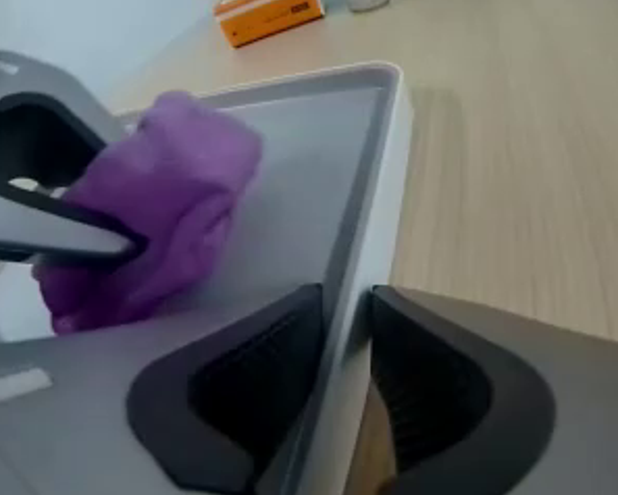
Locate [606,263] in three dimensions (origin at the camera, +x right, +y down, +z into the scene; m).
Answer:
(0.110, 0.015, 0.093)

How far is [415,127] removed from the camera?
175 millimetres

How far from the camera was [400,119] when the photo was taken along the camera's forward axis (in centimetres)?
15.3

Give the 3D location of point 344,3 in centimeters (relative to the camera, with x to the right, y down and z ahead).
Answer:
(4.5, -36.1, 37.2)

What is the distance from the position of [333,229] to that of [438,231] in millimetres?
47

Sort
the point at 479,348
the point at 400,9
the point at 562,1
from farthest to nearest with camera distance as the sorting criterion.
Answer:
1. the point at 400,9
2. the point at 562,1
3. the point at 479,348

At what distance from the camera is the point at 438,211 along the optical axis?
14.0cm

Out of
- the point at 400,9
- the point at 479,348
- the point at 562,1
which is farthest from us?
the point at 400,9

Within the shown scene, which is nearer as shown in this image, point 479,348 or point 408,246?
point 479,348

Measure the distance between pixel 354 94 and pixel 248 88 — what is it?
0.091 m

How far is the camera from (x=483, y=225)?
0.126 metres

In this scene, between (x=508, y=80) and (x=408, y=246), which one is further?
(x=508, y=80)

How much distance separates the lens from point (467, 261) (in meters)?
0.123

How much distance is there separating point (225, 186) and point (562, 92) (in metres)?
0.200

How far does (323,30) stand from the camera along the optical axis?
0.333 m

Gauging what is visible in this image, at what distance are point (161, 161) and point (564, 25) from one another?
309 mm

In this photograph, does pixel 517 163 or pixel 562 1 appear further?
pixel 562 1

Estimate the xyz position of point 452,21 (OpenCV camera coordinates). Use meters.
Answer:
(0.139, -0.212, 0.229)

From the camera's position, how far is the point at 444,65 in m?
0.197

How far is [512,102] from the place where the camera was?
0.150m

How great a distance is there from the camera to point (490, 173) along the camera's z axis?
136 mm

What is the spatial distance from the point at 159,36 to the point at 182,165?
3.939 ft

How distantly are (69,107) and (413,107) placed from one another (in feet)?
0.680
